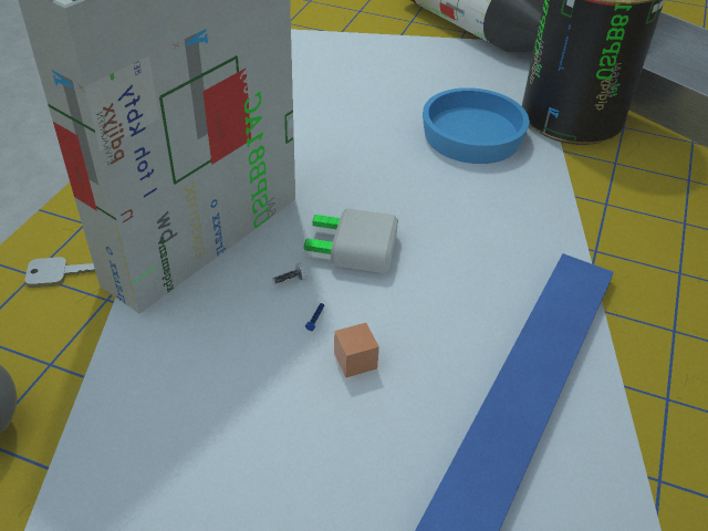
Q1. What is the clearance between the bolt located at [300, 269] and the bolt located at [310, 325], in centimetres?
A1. ~2.1 cm

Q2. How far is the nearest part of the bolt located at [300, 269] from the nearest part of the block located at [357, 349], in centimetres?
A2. ~5.3 cm

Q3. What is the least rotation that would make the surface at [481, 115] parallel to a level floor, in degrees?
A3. ~1°

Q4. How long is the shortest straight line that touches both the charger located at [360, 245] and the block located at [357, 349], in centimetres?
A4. ~5.0 cm

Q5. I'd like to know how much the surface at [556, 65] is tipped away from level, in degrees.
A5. ~90°

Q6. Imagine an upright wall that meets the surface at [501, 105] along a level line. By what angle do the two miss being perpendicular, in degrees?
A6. ~80°

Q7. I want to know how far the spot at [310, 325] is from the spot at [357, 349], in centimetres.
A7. ~3.8 cm

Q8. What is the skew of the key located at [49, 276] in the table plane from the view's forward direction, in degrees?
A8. ~80°

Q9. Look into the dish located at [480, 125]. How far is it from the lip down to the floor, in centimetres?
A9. ~1.3 cm

